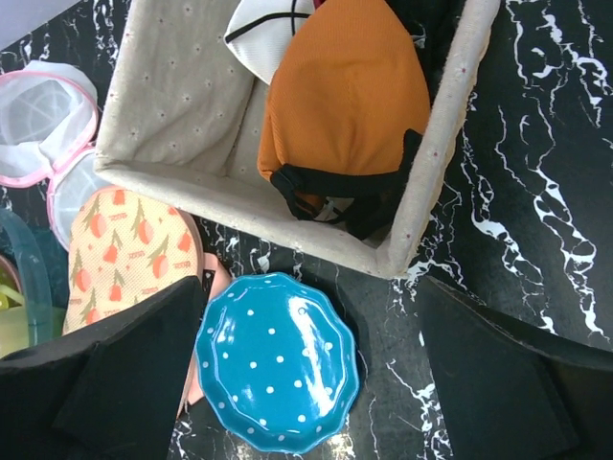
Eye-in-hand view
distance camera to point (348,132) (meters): 0.277
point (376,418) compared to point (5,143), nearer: point (376,418)
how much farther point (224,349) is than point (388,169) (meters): 0.163
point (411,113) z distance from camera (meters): 0.272
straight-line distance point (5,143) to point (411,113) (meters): 0.595
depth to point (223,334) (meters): 0.443
